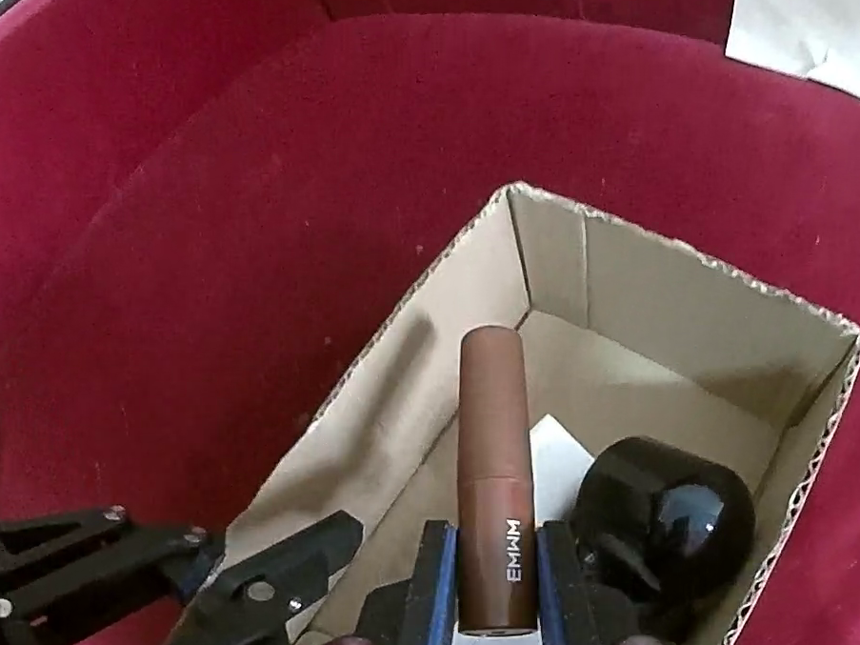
Input: To pick up the brown tube located at column 498, row 571, how wide is it across?
Output: 1.6 cm
Input: Is the box located at column 641, row 334 farther from the camera than the brown tube located at column 498, row 571, or is it the other way around?
Output: the box
